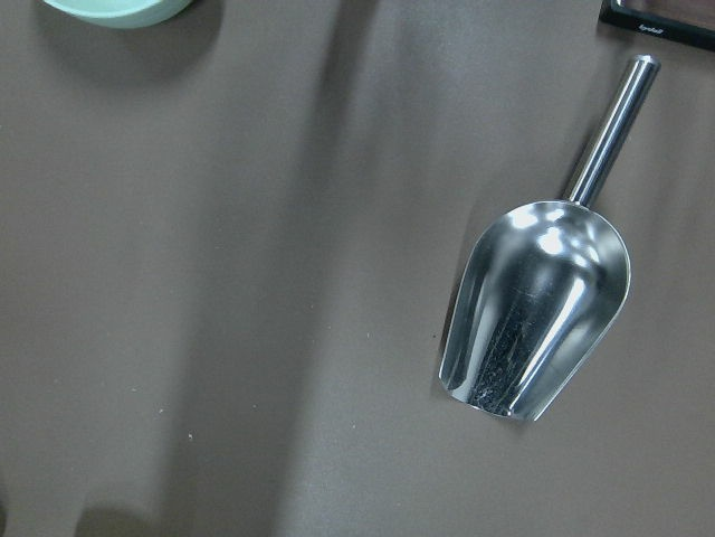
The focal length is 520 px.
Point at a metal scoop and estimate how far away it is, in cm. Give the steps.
Pixel: (542, 293)
Endpoints: (525, 205), (628, 284)
Apparent span = sqrt((628 - 525)^2 + (284 - 205)^2) = 130 px
Real span: about 7.9 cm
Distance = focal length * real span / apparent span = 520 * 7.9 / 130 = 31.6 cm
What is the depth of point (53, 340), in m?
0.36
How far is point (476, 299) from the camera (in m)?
0.33
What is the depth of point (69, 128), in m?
0.36
